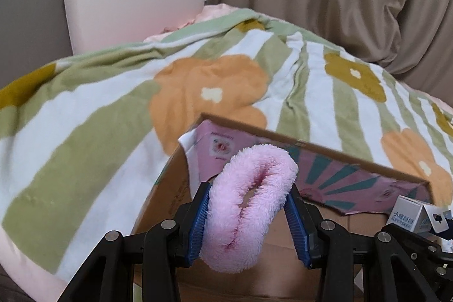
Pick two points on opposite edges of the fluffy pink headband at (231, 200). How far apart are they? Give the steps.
True span ≈ 3.5 cm
Edge pixels: (209, 190), (271, 220)
Apparent span = √((271 − 209)² + (220 − 190)²) = 69 px
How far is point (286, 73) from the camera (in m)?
0.46
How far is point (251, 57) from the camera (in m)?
0.43
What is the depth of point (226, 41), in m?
0.44
